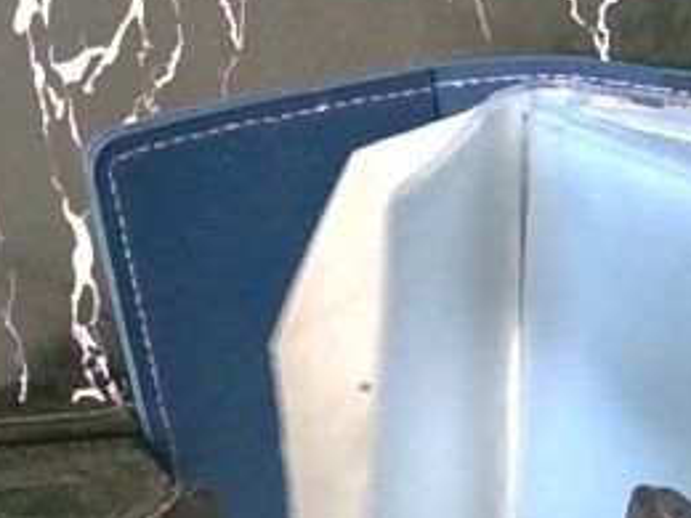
The point at (415,498) lies at roughly 18.8 cm from the camera.
Relative to the camera, the point at (330,317) sits at a depth of 17.9 cm.
A string stretched from the point at (516,325) to the point at (415,498) would measure 3.3 cm.
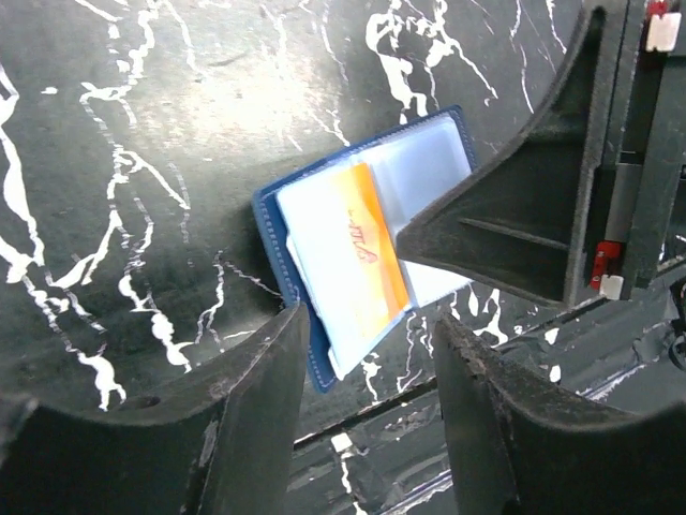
The point at (3,467) lies at roughly 3.5 cm from the camera.
Relative to the camera, the point at (517,414) sits at a depth of 6.5 cm.
A string stretched from the point at (340,323) to the point at (562,341) would measure 19.4 cm.
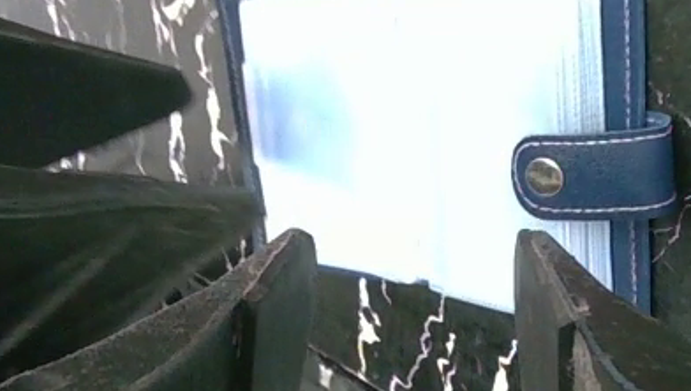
The point at (62,83) lies at roughly 24.4 cm from the camera.
Relative to the camera, the point at (674,99) sits at a depth of 17.6 cm.
A string stretched from the point at (46,354) to the point at (62,83) would measure 8.5 cm.
